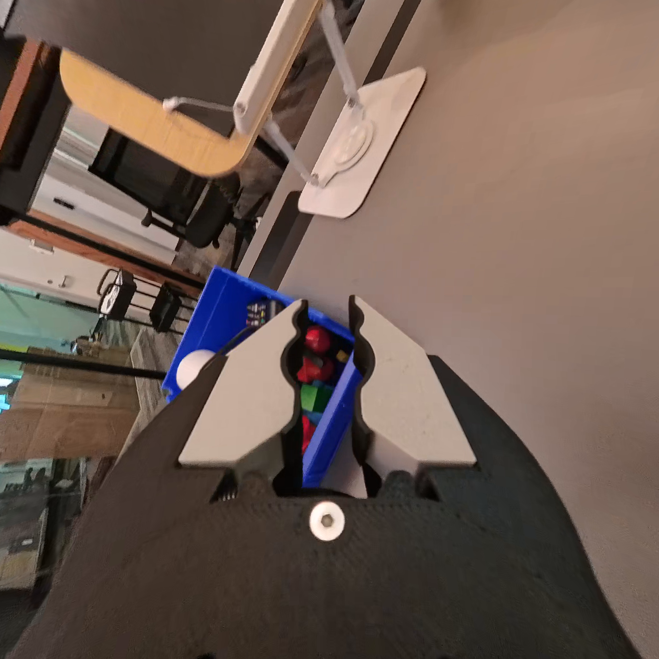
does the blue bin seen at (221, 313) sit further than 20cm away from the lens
yes
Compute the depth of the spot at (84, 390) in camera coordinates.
267cm
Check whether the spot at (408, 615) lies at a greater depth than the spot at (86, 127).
no
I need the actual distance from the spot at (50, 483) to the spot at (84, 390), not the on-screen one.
198cm
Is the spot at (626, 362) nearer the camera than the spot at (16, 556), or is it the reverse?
the spot at (626, 362)
